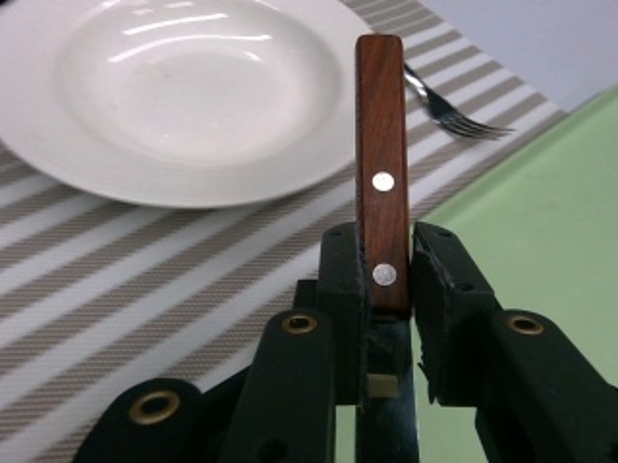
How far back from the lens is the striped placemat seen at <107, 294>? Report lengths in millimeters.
Roughly 181 mm.

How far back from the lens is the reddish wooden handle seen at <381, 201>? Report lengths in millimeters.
Roughly 100 mm.

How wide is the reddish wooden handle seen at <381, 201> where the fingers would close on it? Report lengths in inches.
Just about 0.5 in.

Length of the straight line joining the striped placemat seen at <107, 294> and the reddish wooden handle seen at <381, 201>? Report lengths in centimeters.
About 14.4 cm apart.

